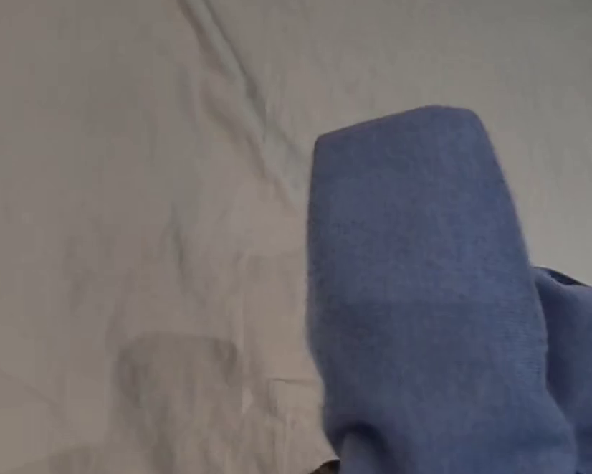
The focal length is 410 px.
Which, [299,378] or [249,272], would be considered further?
[249,272]

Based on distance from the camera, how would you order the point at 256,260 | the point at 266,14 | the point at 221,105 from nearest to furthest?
the point at 256,260 < the point at 221,105 < the point at 266,14

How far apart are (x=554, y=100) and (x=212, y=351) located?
1.072 feet

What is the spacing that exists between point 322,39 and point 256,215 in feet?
0.505

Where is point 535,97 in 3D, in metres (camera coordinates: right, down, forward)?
(0.187, -0.122, 0.283)

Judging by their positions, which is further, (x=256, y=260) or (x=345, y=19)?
(x=345, y=19)

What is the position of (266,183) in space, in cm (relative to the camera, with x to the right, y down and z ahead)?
(-1.4, -2.5, 19.4)

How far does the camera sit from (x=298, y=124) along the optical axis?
0.217 metres

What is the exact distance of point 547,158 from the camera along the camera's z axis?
0.797ft

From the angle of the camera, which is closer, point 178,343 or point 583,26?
point 178,343

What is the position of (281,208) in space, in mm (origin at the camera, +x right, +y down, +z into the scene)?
(-7, -13, 187)

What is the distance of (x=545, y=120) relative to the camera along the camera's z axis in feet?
0.881

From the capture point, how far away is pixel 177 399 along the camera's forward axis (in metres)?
0.140

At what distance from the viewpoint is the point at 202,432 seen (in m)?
0.135

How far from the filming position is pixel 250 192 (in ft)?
0.622

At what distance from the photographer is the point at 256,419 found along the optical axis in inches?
5.50

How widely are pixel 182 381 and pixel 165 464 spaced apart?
0.099ft

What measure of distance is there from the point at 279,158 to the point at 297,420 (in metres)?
0.121

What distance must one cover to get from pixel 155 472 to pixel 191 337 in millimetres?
51

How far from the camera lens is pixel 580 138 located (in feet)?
0.876

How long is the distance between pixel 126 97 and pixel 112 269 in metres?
0.102

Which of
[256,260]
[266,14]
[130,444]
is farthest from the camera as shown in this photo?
[266,14]

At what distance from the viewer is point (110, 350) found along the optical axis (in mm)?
146
